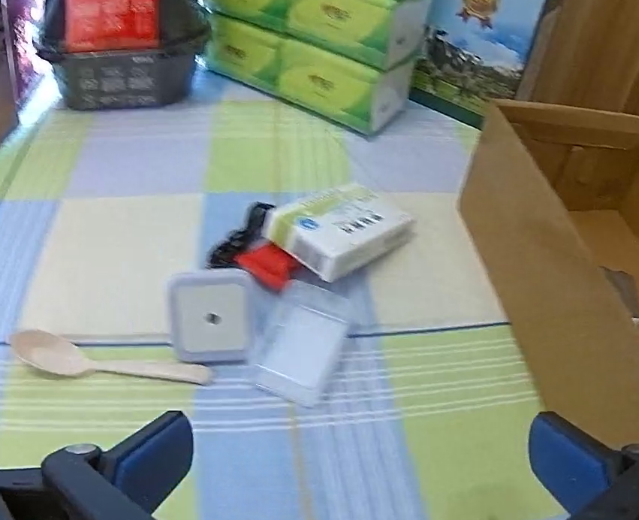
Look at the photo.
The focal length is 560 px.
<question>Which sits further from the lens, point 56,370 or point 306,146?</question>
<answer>point 306,146</answer>
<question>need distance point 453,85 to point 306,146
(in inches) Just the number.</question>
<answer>8.1</answer>
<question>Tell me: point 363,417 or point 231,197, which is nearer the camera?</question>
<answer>point 363,417</answer>
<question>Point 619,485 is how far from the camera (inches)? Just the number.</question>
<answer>3.0</answer>
